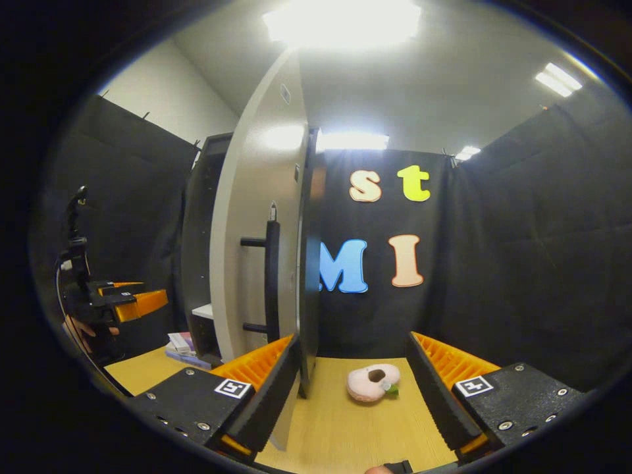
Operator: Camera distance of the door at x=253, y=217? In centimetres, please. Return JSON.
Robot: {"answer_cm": 22.2}
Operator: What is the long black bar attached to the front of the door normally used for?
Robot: Pulling the door open
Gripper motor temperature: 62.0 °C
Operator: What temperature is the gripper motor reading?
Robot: The gripper motor is reading 62.0 °C.
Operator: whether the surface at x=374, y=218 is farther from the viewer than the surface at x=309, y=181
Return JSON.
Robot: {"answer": true}
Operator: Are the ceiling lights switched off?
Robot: No, they're on.
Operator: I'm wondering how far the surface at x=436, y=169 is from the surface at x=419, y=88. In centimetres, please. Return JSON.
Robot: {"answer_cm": 131.4}
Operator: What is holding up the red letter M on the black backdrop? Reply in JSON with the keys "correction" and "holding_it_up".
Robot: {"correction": "The letter M is blue, not red.", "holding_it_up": "can't tell from the photo"}
